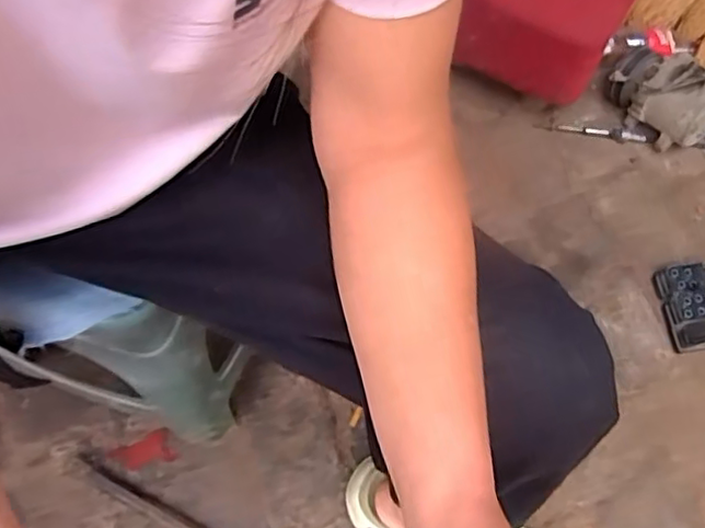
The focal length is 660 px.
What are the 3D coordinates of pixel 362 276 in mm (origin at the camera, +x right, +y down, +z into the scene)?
(7, 6, 356)

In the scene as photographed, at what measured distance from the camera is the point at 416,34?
1.007 ft

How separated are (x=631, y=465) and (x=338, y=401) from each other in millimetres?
403

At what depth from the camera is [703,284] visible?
883 mm

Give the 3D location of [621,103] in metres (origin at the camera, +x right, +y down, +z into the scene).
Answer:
(0.451, -0.269, 1.032)

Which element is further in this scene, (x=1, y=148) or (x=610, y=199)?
(x=610, y=199)

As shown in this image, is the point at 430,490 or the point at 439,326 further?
the point at 439,326

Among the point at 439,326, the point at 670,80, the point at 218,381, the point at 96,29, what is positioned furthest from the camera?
the point at 670,80

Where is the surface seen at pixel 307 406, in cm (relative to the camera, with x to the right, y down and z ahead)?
(-5.1, 17.5, 85.2)

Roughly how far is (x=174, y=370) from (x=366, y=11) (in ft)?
1.49

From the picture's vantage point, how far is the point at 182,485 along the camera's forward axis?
0.82m

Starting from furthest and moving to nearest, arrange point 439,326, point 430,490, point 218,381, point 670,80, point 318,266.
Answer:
point 670,80, point 218,381, point 318,266, point 439,326, point 430,490

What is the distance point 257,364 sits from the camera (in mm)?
881

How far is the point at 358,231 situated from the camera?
0.36m

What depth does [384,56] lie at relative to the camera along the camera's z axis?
31.5 centimetres

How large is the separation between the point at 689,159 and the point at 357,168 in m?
0.88

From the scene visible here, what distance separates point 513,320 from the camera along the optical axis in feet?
1.23

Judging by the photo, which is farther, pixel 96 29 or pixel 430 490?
pixel 430 490

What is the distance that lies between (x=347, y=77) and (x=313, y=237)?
0.12m

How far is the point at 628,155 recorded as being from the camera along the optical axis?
1037 millimetres

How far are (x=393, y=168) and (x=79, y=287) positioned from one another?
33.1 cm

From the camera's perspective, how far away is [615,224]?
0.99 m

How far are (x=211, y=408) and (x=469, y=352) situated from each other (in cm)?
48.8
